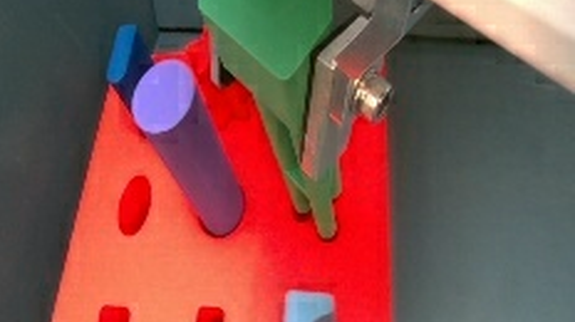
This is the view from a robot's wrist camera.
What's the biggest dimension of the purple cylinder at pixel (169,107)?
about 0.099 metres

How broad is the purple cylinder at pixel (169,107)?
about 0.030 metres

What's the camera's distance to the purple cylinder at pixel (169,107)?
about 0.186 metres

